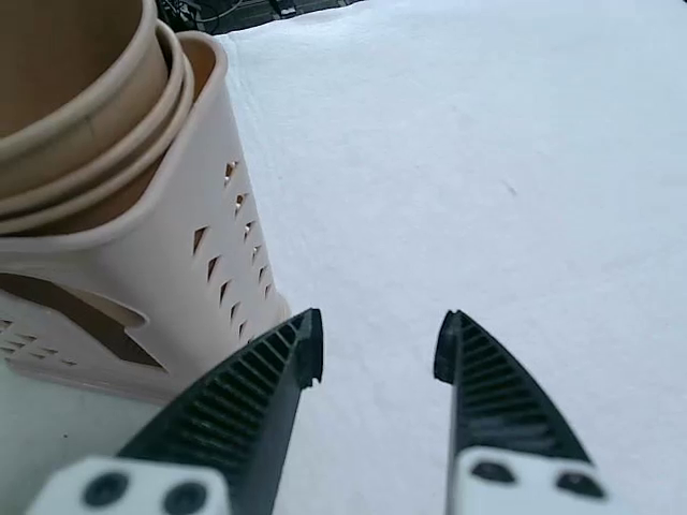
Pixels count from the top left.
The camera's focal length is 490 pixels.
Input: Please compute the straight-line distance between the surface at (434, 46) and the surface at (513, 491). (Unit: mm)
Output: 364 mm
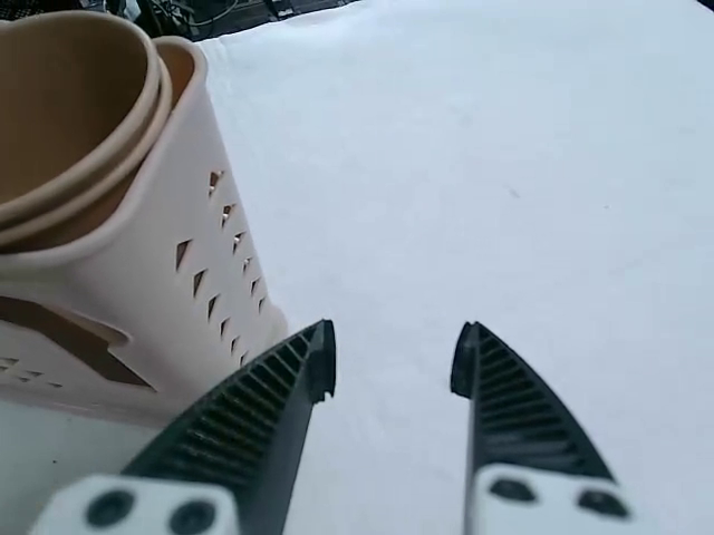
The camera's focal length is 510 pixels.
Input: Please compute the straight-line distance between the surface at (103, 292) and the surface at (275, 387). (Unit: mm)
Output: 49 mm
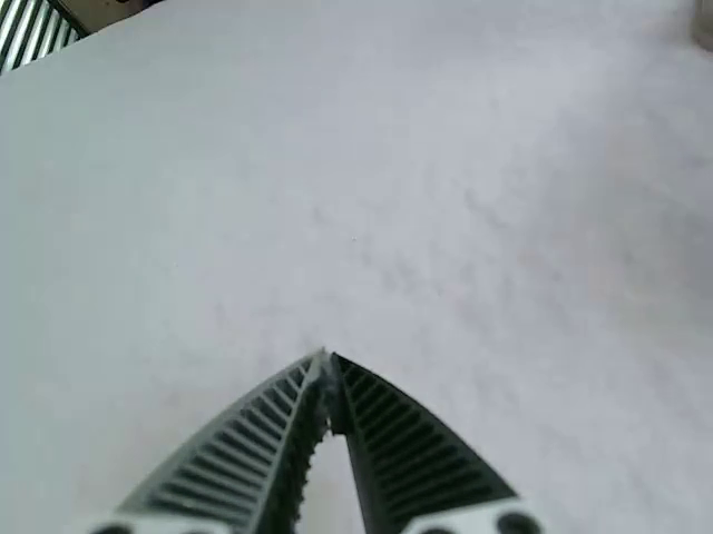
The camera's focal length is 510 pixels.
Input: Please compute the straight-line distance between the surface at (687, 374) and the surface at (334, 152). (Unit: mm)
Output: 151 mm
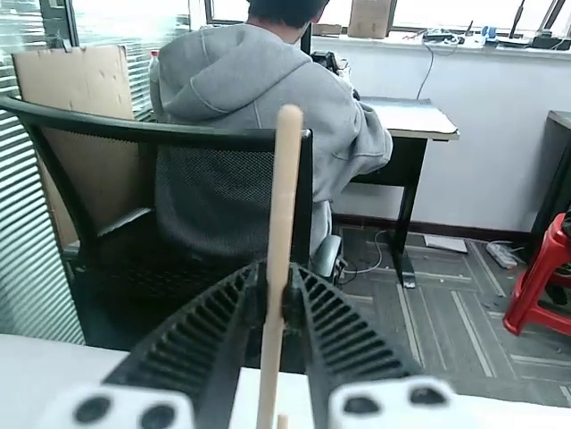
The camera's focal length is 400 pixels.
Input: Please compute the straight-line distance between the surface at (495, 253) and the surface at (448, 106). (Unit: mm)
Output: 761 mm
